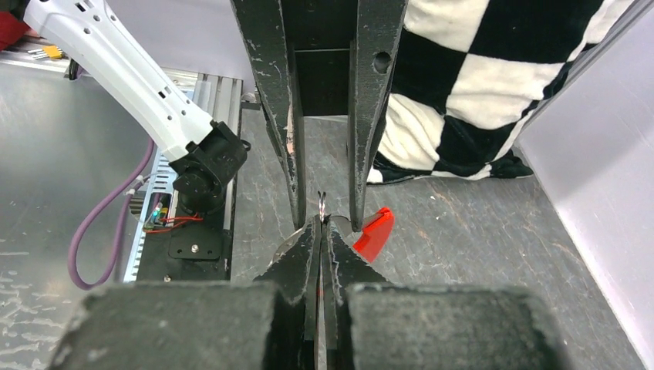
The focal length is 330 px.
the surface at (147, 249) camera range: 455mm
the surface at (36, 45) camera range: 609mm
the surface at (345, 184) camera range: 623mm
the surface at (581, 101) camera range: 734mm
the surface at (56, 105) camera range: 548mm
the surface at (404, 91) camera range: 583mm
